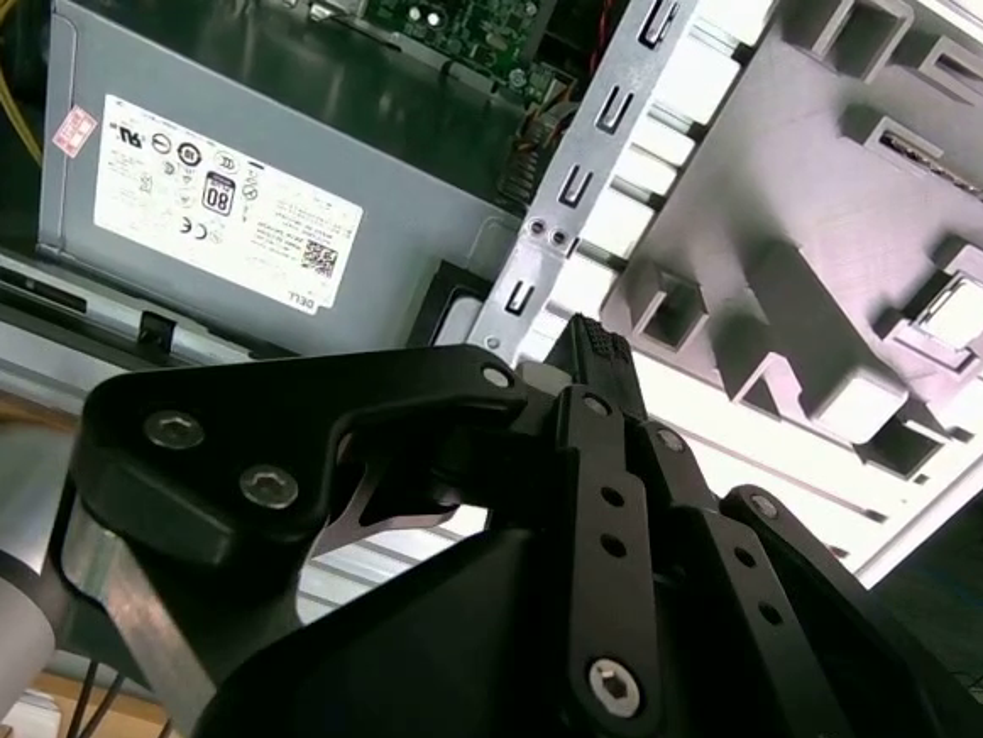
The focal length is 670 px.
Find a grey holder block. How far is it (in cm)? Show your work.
Pixel: (851, 34)
Edges: (790, 41), (900, 41)
Span in pixels = 900 - 790 = 110 px
Actual span ≈ 4.7 cm
Depth = focal length · actual span / span in pixels = 670 · 4.7 / 110 = 28.6 cm
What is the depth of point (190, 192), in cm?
20.3
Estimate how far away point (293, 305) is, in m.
0.222
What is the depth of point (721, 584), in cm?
8.8
